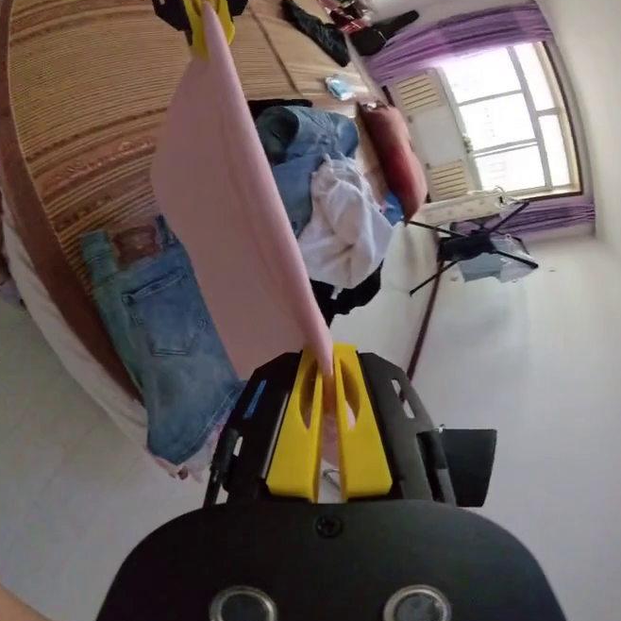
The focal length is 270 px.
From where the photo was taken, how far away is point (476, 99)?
319.1 centimetres

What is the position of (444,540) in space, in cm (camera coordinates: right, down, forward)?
(2.6, 4.7, 3.7)

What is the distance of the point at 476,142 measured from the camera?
12.055 ft

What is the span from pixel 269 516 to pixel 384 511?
0.080 feet

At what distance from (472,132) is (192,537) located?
18.490 feet

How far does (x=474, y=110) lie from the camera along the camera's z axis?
3.341 m

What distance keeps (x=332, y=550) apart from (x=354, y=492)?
0.059 feet

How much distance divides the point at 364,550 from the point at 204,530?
34 mm

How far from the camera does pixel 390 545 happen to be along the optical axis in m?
0.039

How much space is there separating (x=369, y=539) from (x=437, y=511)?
1.6 centimetres

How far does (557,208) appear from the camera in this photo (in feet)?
9.860

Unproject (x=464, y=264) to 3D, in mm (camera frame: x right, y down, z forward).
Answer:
(1965, -593, 3032)

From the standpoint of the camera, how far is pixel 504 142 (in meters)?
3.343

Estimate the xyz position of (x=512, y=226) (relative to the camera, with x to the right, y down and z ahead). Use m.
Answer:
(3.455, -1.456, 3.642)

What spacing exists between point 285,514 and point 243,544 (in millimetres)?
11

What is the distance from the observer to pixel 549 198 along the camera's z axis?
3051 mm

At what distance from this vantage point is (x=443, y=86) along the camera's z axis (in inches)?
131.62

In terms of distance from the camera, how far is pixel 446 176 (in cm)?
428.4
